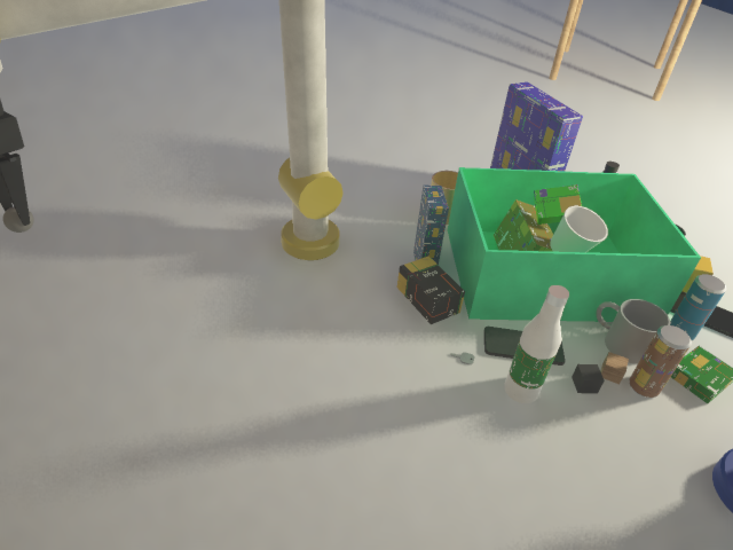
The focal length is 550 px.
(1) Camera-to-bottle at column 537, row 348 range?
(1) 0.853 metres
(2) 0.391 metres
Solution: 1
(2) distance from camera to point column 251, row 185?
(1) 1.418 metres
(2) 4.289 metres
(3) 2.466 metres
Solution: 1
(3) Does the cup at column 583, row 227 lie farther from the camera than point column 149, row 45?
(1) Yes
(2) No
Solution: 2
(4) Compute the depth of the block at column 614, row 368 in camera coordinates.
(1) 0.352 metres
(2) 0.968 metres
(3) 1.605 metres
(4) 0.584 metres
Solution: 2
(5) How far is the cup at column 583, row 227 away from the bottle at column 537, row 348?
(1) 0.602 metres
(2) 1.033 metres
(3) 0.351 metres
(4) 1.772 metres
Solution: 3
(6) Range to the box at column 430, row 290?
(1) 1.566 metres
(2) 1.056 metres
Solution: 2
